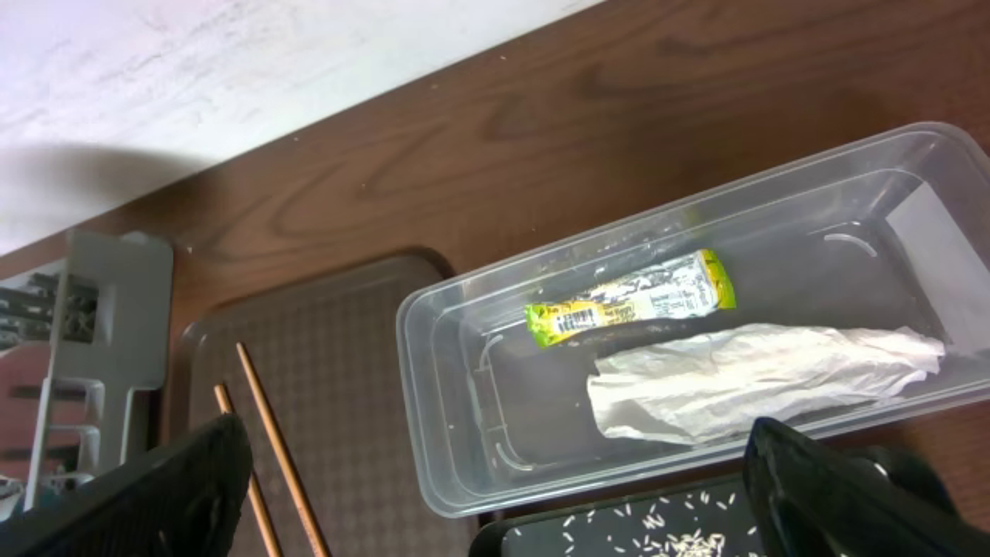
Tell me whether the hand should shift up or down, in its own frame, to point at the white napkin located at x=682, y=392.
Down
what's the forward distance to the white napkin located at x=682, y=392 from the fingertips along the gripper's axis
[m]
0.189 m
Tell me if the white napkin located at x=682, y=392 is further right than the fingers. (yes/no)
Yes
